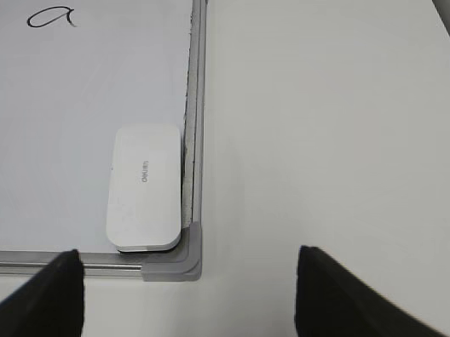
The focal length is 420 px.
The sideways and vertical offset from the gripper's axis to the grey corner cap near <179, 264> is 0.004 metres left and 0.125 metres down.
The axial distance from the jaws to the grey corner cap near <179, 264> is 0.186 metres.
